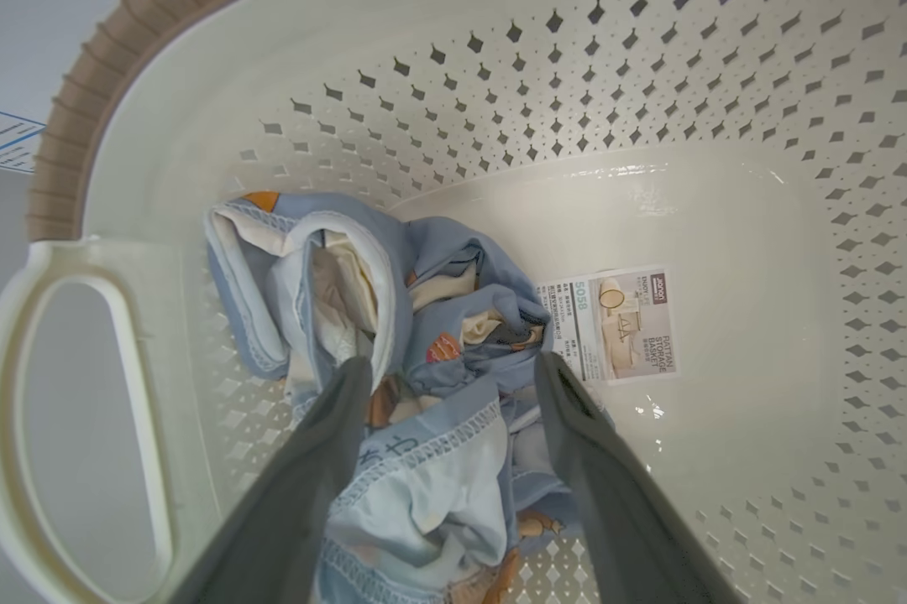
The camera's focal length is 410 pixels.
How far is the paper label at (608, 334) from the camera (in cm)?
20.3
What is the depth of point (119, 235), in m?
0.11
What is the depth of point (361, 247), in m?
0.14
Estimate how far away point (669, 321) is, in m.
0.20
